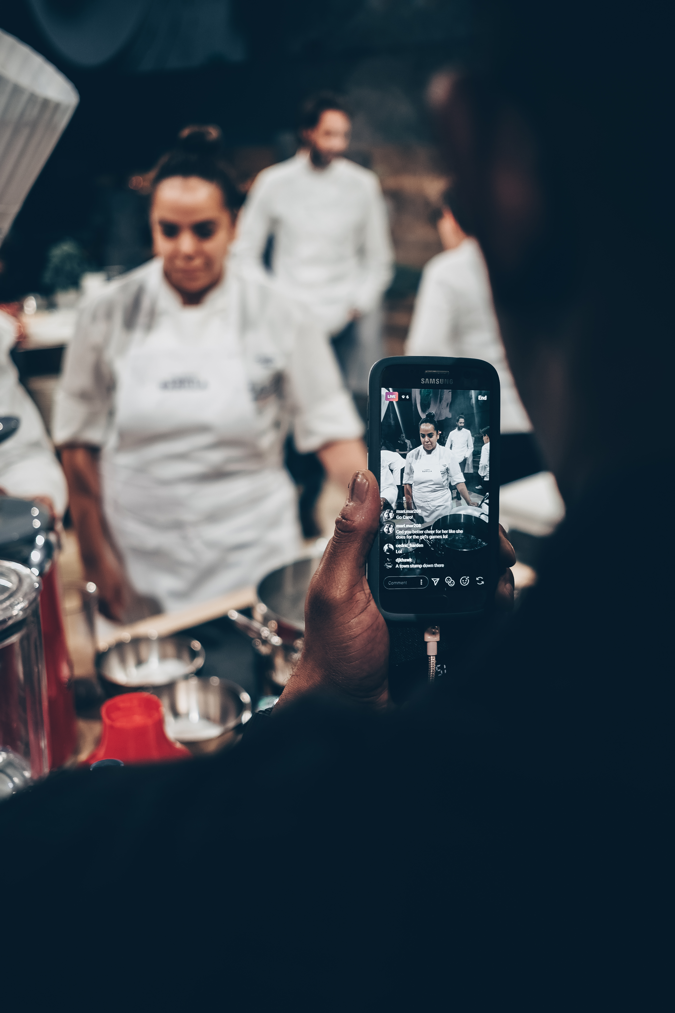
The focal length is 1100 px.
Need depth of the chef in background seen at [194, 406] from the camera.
Close to 177.7 cm.
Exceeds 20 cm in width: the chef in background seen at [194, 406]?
Yep
